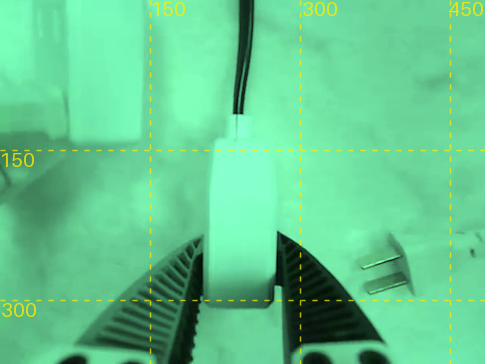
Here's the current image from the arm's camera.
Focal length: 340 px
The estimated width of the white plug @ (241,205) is 2 centimetres.
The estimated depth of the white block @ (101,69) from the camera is 9 centimetres.
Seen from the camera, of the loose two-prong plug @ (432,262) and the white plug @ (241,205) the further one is the loose two-prong plug.
